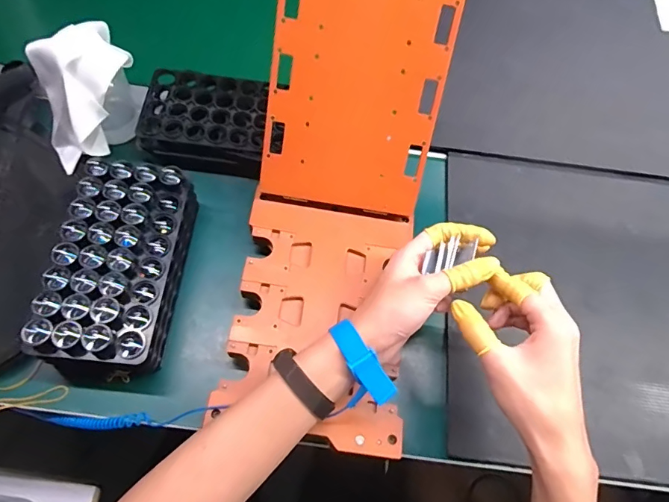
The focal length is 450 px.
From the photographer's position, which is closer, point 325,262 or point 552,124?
point 325,262

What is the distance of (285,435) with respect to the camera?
337mm

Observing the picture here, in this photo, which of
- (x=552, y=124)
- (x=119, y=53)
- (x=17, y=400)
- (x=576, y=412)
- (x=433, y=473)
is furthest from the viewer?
(x=433, y=473)

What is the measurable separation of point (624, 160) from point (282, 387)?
20.80 inches

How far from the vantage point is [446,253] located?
15.55 inches

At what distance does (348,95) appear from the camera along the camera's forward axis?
1.410 feet

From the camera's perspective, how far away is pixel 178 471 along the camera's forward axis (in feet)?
1.004

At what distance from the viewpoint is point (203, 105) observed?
20.00 inches

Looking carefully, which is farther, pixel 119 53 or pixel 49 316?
pixel 119 53

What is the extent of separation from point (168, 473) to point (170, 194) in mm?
254

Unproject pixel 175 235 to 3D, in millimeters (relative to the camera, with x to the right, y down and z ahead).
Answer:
(-152, -15, 423)

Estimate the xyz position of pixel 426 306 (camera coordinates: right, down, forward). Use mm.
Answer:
(72, 44, 353)

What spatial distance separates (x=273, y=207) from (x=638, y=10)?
65.0cm

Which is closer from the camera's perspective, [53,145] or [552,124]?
[53,145]

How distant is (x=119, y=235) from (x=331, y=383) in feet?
0.757

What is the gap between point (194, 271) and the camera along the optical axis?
469mm

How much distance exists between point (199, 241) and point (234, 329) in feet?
0.405

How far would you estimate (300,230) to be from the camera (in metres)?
0.461

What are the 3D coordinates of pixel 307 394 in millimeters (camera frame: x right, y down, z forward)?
(-21, 112, 344)

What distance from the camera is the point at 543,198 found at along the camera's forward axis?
57.3 cm

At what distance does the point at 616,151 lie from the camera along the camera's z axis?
1.951ft

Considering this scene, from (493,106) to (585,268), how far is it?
24.0cm

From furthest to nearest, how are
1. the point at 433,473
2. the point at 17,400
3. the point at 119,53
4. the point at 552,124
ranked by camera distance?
the point at 433,473 > the point at 552,124 > the point at 119,53 > the point at 17,400
